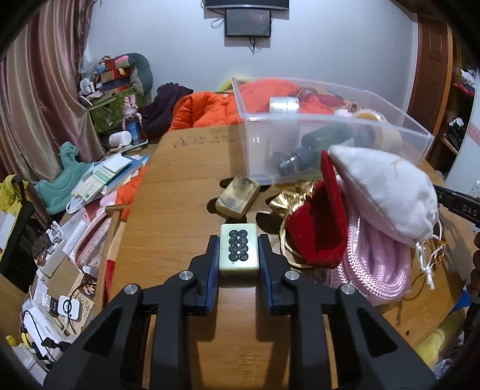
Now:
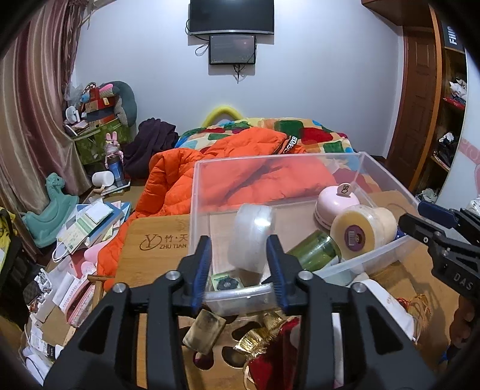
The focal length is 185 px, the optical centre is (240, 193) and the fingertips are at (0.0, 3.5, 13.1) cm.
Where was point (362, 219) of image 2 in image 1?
[372, 118]
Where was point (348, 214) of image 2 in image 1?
[360, 114]
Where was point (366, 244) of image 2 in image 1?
[376, 140]
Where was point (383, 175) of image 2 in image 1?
[390, 108]
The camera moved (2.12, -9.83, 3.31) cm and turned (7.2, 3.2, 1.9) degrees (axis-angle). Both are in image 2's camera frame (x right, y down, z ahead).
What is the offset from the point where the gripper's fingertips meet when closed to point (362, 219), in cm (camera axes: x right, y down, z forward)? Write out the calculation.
In image 1: (372, 118)
Lens distortion: too large to triangulate
Depth ≈ 14.6 cm
Right of the camera ≈ 11.6 cm
Down from the camera ≈ 2.4 cm
Offset = (right, down, depth) - fingertips = (11.6, 2.4, 14.6) - (0.0, 3.5, 13.1) = (11.6, -1.1, 1.5) cm
Is that point where the fingertips would close? no
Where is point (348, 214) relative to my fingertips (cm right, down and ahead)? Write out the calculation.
In image 1: (360, 114)
Lens distortion: too large to triangulate
Depth ≈ 16.3 cm
Right of the camera ≈ 10.9 cm
Down from the camera ≈ 2.1 cm
Offset = (right, down, depth) - fingertips = (10.9, 2.1, 16.3) - (0.0, 3.5, 13.1) = (10.9, -1.4, 3.2) cm
Is that point where the fingertips would close? no
